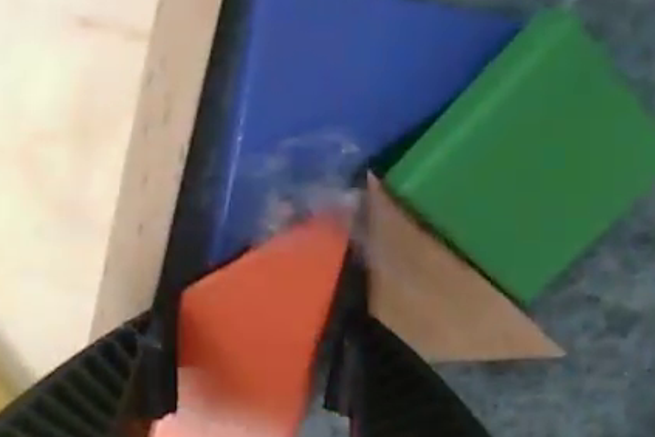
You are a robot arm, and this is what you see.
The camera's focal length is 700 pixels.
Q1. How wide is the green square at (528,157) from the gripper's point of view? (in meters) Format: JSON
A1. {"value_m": 0.036}

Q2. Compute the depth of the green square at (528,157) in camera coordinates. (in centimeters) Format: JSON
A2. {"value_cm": 10.9}

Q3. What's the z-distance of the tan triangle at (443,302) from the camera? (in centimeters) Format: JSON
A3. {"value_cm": 11.9}

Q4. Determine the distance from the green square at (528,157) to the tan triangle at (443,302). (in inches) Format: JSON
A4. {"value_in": 1.1}

